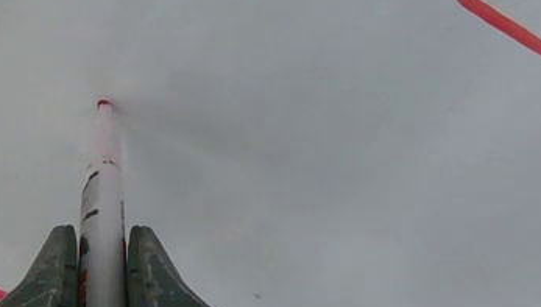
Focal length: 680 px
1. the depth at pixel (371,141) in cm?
18.7
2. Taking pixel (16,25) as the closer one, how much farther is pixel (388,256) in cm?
5.2
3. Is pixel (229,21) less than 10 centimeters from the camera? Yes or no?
No.
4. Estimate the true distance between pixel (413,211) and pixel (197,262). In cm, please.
7.4
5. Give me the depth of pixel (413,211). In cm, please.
20.5
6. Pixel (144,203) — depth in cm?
21.3
